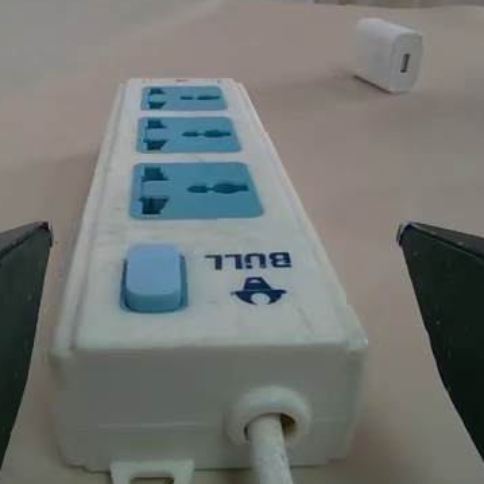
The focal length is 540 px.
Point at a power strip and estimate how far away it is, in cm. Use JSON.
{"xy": [205, 317], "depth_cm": 9.2}
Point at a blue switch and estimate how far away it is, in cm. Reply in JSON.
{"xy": [154, 271], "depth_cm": 9.8}
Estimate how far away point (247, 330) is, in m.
0.089
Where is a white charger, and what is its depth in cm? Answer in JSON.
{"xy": [387, 49], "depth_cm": 30.7}
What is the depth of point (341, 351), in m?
0.088
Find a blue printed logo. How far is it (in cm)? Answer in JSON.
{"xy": [256, 285], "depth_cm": 9.9}
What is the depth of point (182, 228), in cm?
11.9
